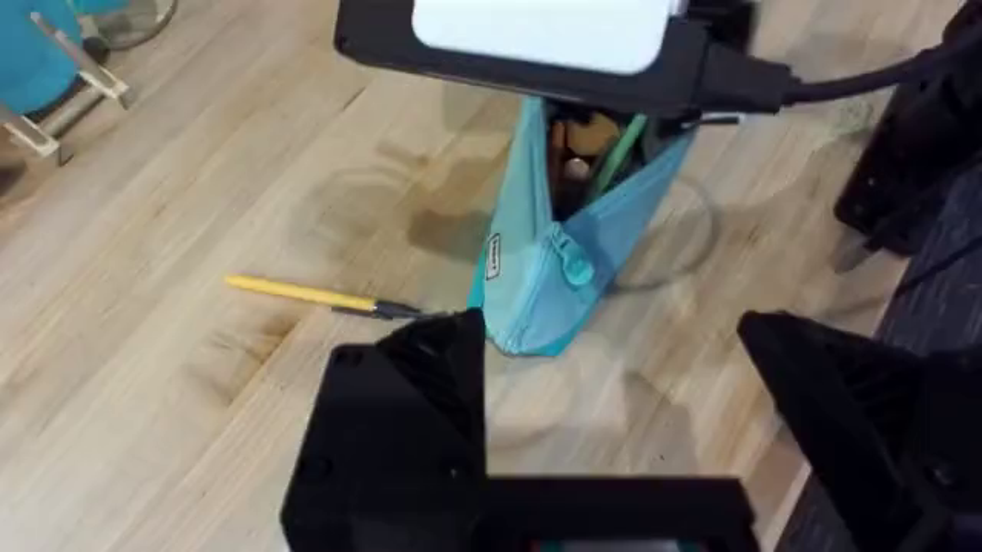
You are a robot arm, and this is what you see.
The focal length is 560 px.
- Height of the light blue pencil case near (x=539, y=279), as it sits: 10.0 cm.
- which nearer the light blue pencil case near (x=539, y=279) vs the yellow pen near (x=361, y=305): The light blue pencil case.
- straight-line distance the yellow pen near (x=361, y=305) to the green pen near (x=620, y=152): 22.2 cm.
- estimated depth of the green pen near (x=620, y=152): 41.4 cm.
